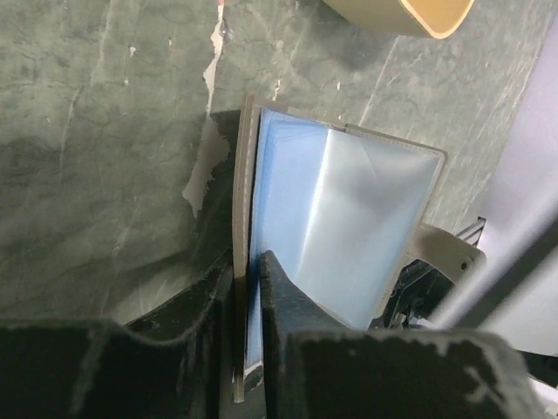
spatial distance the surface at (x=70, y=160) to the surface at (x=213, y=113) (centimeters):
5.4
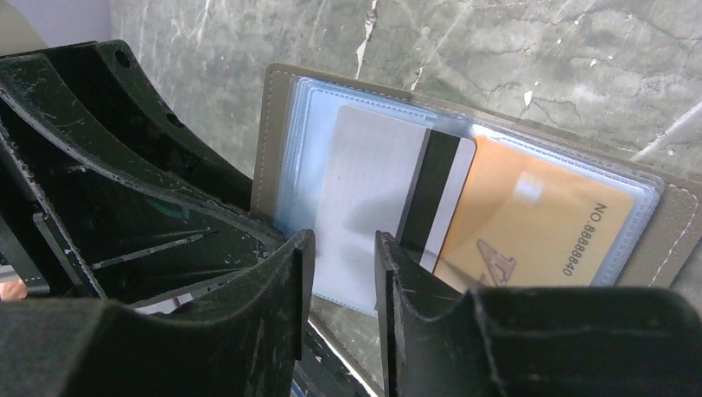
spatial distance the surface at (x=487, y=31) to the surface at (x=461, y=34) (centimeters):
1.1
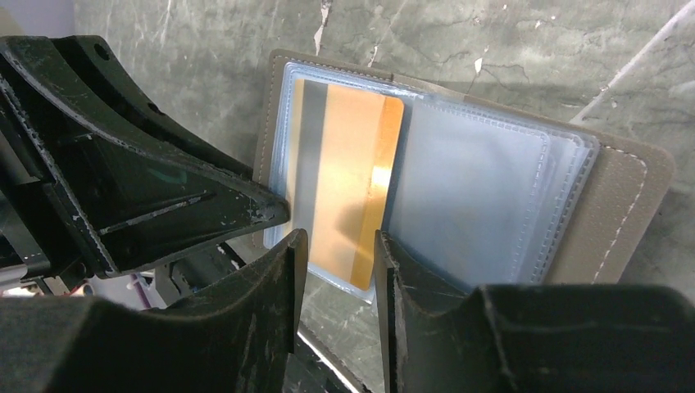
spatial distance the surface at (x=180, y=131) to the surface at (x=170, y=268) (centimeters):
20.8
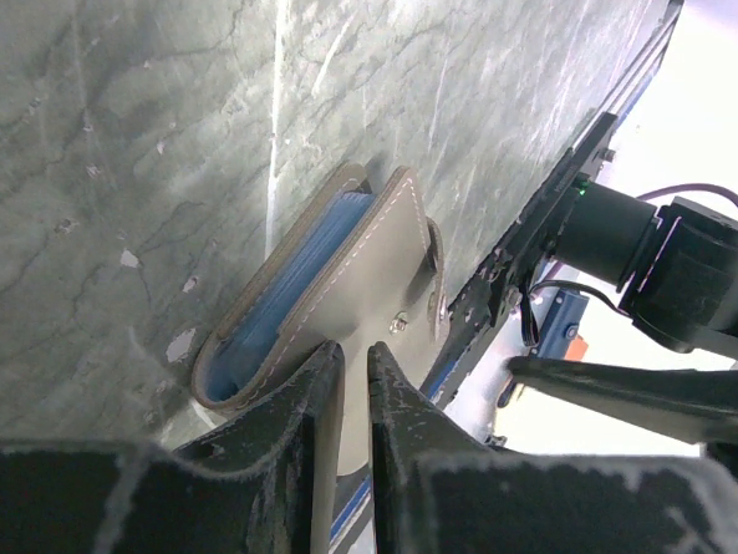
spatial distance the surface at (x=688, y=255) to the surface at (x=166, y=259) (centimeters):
32.3
